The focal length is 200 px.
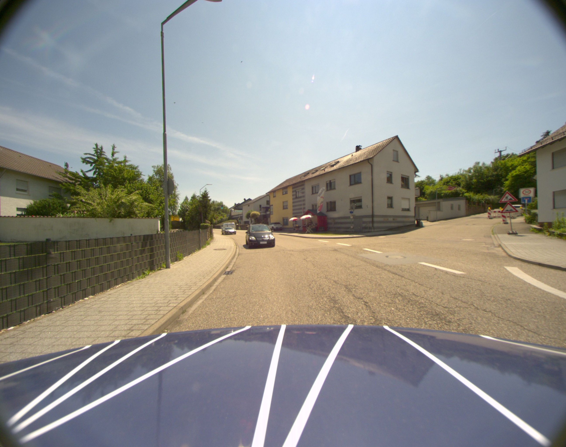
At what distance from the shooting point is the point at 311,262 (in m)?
8.50

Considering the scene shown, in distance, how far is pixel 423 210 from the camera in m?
32.7

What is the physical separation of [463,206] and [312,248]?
35.3m

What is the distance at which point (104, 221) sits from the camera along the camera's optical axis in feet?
45.4

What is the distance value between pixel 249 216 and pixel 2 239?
128ft

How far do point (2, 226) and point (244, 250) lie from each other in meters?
15.6

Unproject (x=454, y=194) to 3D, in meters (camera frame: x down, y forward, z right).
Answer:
(-5.55, 35.74, 30.59)

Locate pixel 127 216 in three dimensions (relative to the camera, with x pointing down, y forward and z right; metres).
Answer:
(-0.69, 14.77, -11.64)

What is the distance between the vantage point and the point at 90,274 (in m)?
4.18

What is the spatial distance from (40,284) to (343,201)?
24.1 m

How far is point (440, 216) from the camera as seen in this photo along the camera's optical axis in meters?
28.5

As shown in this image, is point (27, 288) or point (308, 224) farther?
point (308, 224)

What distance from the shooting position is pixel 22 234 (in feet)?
42.5

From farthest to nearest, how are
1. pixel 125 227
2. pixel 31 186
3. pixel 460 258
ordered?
1. pixel 31 186
2. pixel 125 227
3. pixel 460 258

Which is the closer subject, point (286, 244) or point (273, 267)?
point (273, 267)

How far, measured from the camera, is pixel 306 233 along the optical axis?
24628 mm

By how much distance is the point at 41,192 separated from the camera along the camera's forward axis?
70.8 ft

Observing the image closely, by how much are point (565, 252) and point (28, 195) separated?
39178 mm

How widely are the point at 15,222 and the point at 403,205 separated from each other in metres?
33.5

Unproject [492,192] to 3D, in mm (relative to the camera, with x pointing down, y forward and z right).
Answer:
(-8729, 52314, 54784)

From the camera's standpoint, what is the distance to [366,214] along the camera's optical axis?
21.5 metres

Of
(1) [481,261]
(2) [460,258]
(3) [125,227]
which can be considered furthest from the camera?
(3) [125,227]
